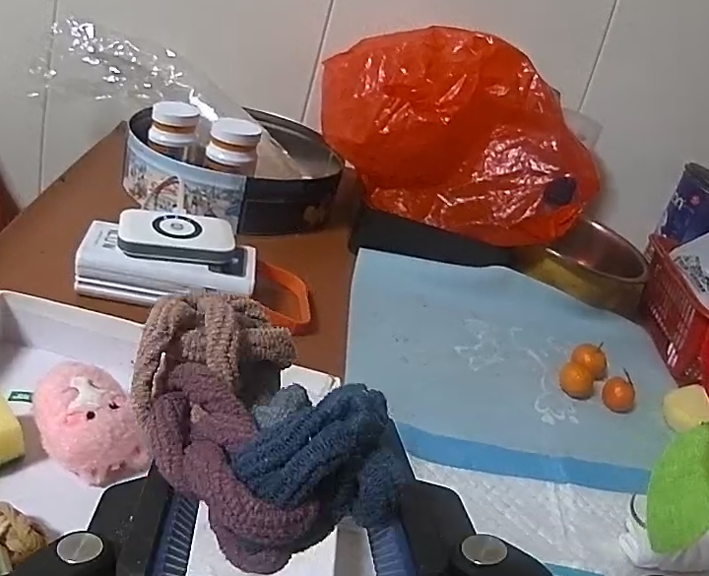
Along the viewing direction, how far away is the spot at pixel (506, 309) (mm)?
637 mm

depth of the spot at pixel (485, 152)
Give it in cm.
64.0 cm

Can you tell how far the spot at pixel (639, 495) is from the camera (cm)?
45.0 cm

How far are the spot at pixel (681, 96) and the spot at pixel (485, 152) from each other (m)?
0.451 m

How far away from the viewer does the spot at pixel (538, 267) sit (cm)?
66.7 cm

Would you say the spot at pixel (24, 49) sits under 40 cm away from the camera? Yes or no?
no

